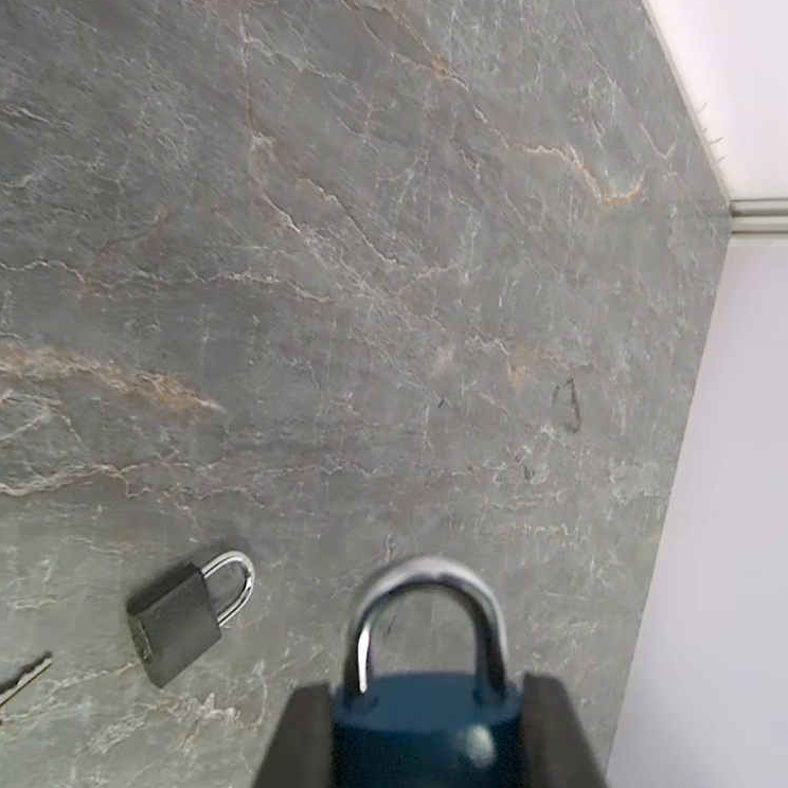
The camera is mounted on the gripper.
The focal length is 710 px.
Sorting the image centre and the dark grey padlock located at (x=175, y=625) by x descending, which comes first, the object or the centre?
The centre.
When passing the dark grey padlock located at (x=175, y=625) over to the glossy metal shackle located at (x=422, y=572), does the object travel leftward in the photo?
No.
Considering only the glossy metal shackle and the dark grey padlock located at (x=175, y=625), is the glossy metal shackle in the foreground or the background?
The foreground.
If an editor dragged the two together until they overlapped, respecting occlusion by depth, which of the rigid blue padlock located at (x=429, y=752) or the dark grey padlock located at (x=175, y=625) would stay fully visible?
The rigid blue padlock.
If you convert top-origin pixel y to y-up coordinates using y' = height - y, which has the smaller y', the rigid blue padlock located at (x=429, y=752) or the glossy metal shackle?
The rigid blue padlock.
